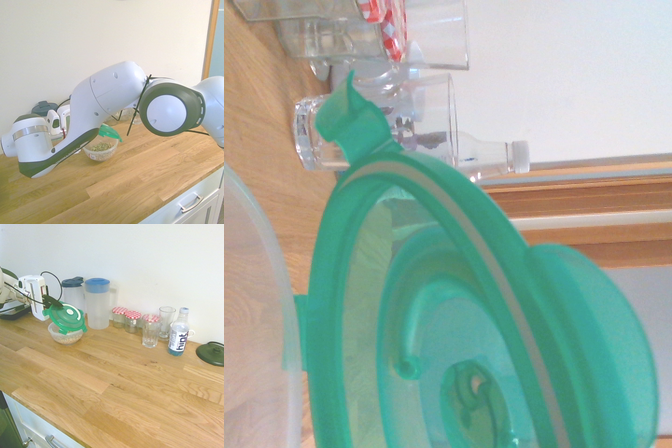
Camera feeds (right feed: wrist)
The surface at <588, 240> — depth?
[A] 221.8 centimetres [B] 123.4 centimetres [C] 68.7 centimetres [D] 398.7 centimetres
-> A
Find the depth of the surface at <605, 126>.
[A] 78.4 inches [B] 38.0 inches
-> B
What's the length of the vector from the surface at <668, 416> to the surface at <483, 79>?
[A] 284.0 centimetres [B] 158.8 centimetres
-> B
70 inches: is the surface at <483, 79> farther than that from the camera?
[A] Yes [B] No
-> B
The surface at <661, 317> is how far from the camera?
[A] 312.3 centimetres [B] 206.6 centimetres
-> B
